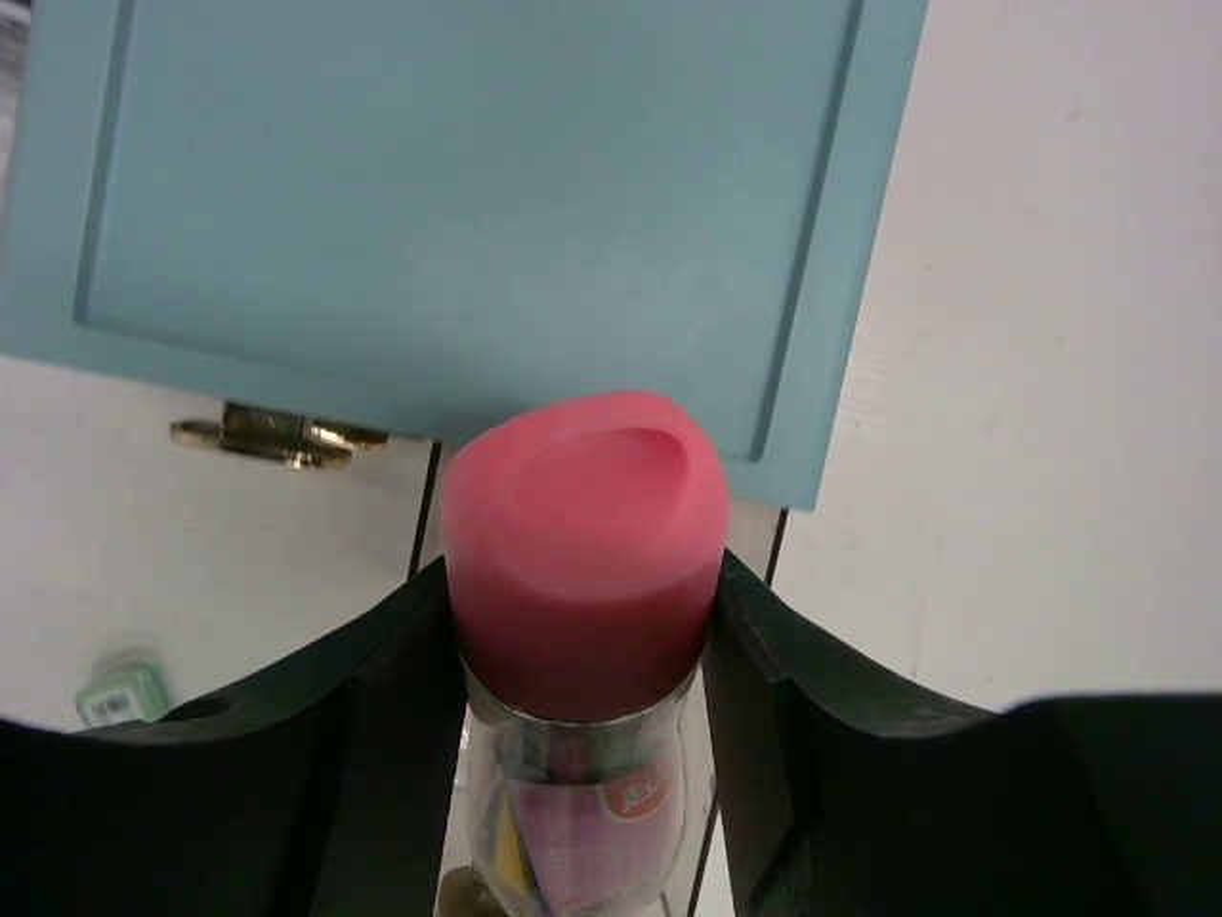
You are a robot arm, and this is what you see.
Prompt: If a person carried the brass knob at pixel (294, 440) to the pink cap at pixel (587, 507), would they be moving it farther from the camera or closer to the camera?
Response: closer

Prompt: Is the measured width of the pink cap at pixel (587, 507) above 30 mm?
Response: yep

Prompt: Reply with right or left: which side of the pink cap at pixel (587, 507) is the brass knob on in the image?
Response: left

